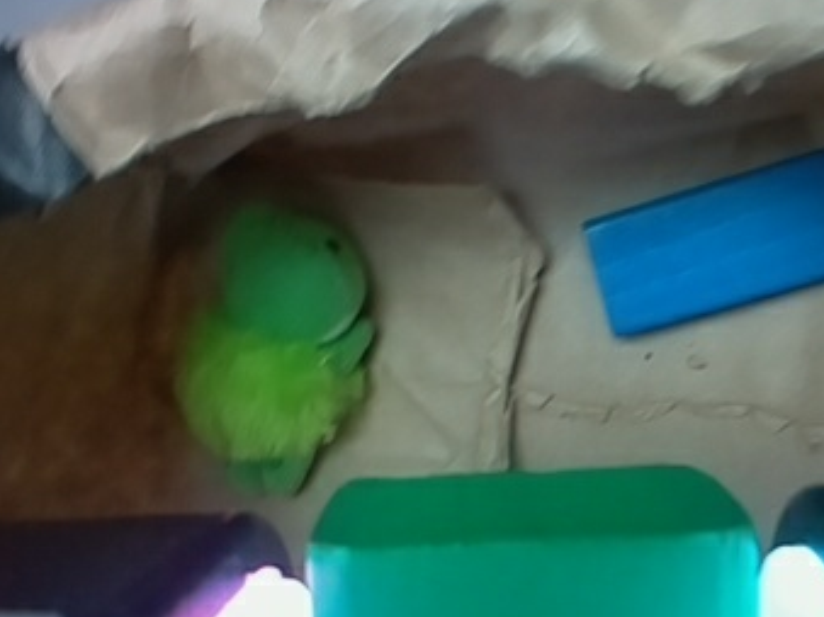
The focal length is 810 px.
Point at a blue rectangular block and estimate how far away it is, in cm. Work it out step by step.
Position in the image: (725, 241)
Edges: (709, 186), (744, 305)
Size in pixels = √((744 - 709)² + (305 - 186)²) = 124 px
Physical size ≈ 3.0 cm
Depth = focal length · physical size / size in pixels = 810 · 3.0 / 124 = 19.6 cm
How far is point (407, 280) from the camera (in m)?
0.226
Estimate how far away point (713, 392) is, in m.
0.209
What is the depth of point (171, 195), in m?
0.217
